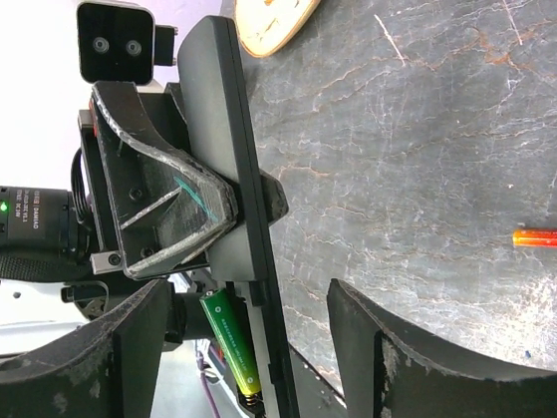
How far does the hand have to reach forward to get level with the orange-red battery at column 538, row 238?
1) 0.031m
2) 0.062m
2

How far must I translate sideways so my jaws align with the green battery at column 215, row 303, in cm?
left by 1.2cm

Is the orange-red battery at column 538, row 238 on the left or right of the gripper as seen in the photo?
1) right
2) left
1

